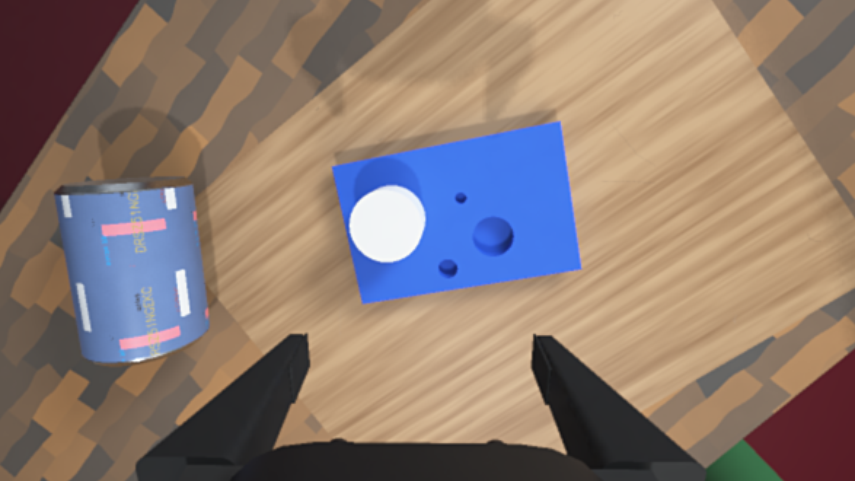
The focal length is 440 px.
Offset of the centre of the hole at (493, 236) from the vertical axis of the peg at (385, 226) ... 0.068 m
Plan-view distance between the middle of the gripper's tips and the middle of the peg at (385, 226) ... 0.040 m
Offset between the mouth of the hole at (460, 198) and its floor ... 0.005 m
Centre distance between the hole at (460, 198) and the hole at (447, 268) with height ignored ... 0.048 m
